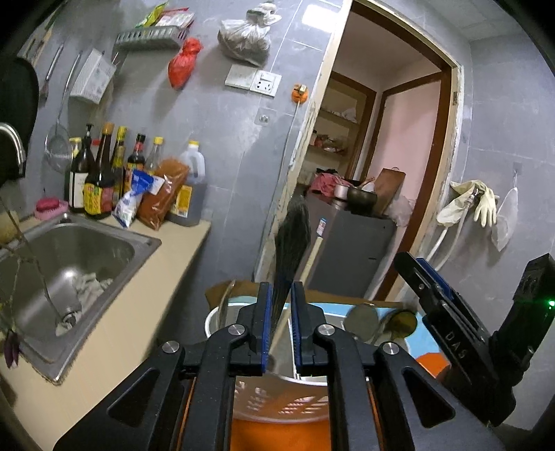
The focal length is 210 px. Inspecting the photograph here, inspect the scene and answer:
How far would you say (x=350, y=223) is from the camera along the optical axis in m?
1.173

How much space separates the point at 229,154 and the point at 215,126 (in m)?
0.108

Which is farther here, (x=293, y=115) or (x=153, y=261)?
(x=293, y=115)

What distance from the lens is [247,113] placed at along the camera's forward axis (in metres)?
0.602

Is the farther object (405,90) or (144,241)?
(405,90)

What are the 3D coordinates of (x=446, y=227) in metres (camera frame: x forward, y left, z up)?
(0.737, -0.754, 0.031)

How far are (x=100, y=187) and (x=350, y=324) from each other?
623 millimetres

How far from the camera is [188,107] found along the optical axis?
56.2 centimetres

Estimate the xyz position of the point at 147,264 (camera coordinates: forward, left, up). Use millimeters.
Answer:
(365, 262, -61)

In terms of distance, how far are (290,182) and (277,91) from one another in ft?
1.054

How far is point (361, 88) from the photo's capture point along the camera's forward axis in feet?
5.454

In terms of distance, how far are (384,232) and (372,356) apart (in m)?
1.362

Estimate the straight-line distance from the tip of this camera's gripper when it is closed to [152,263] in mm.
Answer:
357

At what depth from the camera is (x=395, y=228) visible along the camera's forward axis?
1.244 metres

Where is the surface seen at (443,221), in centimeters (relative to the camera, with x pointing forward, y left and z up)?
(72.8, -71.9, 5.4)

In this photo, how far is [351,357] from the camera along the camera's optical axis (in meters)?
0.060

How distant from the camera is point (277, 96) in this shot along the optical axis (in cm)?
59.3

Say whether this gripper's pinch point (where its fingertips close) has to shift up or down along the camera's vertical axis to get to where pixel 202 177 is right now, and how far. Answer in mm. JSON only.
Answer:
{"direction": "up", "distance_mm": 200}

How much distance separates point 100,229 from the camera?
0.408 m

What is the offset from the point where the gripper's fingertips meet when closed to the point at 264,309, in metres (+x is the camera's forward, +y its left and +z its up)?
(-0.040, 0.006, 0.001)

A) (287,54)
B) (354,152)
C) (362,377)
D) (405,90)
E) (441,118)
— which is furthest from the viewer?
(354,152)

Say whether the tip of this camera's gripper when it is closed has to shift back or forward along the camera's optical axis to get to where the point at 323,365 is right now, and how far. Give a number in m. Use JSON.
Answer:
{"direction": "back", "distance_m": 0.067}

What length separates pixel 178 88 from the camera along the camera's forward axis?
1.744ft

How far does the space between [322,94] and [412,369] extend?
790 millimetres

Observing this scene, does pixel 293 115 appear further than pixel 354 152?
No

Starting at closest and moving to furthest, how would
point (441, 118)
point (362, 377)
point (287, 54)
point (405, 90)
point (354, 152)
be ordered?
point (362, 377) → point (287, 54) → point (441, 118) → point (405, 90) → point (354, 152)

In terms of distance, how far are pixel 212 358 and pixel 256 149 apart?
67.0cm
